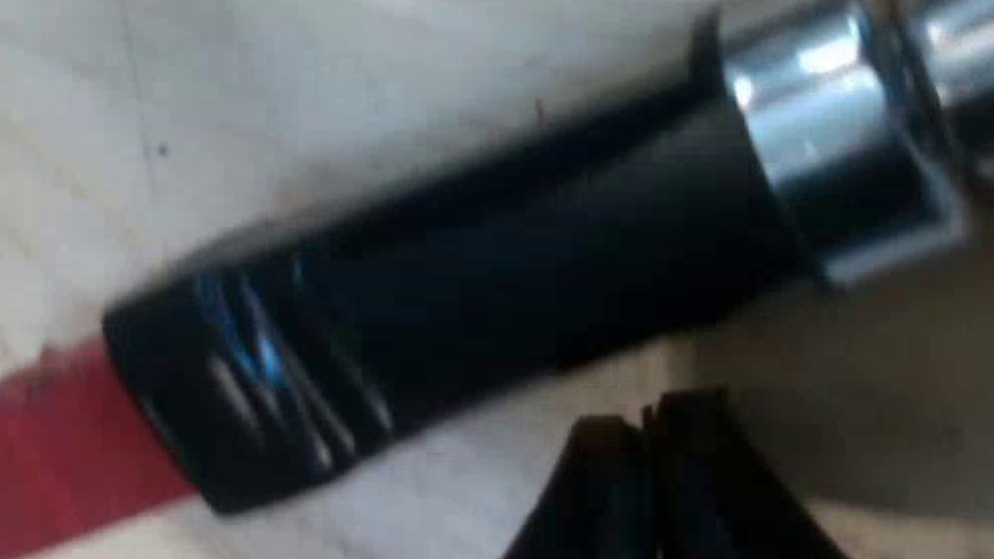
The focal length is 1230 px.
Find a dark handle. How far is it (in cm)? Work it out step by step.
Pixel: (290, 354)
Edge pixels: (409, 191), (492, 392)
Size in the image = √((492 - 409)² + (392 - 191)²) = 217 px
Physical size ≈ 2.0 cm
Distance = focal length × physical size / size in the image = 1230 × 2.0 / 217 = 11.3 cm
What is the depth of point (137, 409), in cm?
12.5
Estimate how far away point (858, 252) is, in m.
0.095
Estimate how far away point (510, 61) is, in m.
0.118
